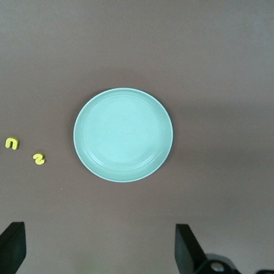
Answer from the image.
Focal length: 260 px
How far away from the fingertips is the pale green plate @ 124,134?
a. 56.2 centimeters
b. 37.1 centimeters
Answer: b. 37.1 centimeters
